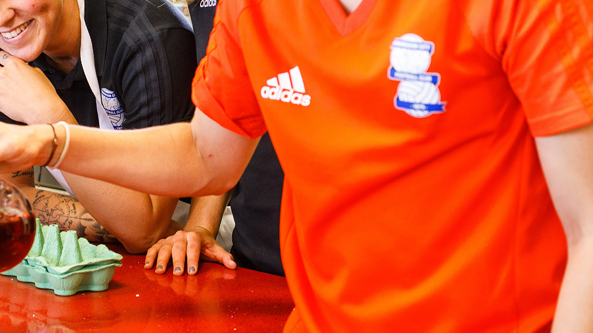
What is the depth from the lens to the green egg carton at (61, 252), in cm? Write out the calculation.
Edges: (2, 273), (121, 256)
Real span parallel to the image plane ≈ 18.5 cm
Span in the image = sqrt((121 - 2)^2 + (273 - 256)^2) = 120 px
Focal length ≈ 900 px
Distance = focal length * real span / span in the image = 900 * 18.5 / 120 = 138.8 cm
